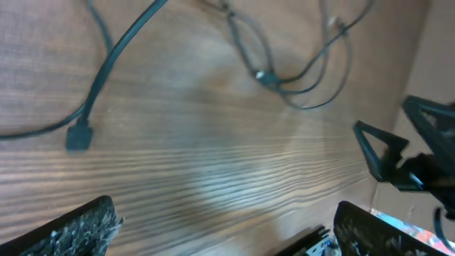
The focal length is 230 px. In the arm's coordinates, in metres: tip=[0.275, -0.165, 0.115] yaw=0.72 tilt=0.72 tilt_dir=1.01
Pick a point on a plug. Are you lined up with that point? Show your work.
Plug: pixel (79, 132)
Where the gripper would land, going straight down: (125, 134)
Gap right in the image ≈ -0.032 m
Gap up in the image ≈ 0.009 m
Image right, in the arm's axes = (cos(yaw), sin(yaw)) = (cos(0.72), sin(0.72)) = (0.752, 0.659)
Image up, in the arm's axes = (-sin(yaw), cos(yaw)) = (-0.659, 0.752)
Move = gap right × image right + gap up × image up = -0.032 × (0.752, 0.659) + 0.009 × (-0.659, 0.752) = (-0.030, -0.014) m
New position = tip + move = (0.275, -0.165) + (-0.030, -0.014) = (0.245, -0.179) m
Distance to move = √((-0.030)² + (-0.014)²) = 0.033 m
Lined up (within 0.02 m)? 0.033 ≥ 0.02, so no
